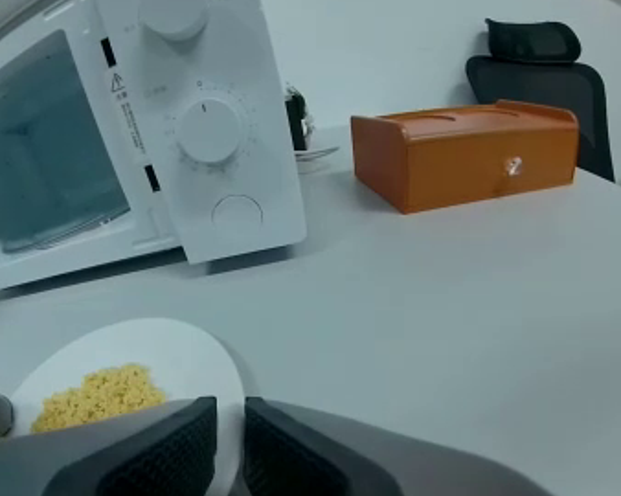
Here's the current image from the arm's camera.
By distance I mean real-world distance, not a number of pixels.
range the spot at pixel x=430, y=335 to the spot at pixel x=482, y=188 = 0.19 metres.
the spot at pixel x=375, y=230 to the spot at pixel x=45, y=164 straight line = 0.56 metres.
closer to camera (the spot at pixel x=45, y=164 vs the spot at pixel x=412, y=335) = The spot at pixel x=412, y=335.
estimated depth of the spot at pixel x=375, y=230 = 0.25 metres.
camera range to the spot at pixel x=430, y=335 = 0.15 metres.
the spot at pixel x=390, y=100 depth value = 0.88 metres.
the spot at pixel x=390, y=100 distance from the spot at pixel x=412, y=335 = 0.92 metres.
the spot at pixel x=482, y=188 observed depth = 0.27 metres.
